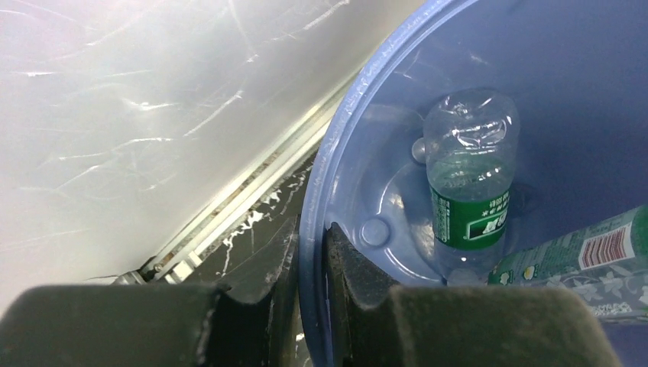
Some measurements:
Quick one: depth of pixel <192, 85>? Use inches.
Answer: 8.9
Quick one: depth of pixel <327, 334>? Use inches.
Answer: 4.7
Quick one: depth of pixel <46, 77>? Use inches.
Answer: 6.0
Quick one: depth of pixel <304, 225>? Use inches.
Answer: 4.8
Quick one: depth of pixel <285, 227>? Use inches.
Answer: 5.1
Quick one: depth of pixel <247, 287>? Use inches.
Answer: 3.0
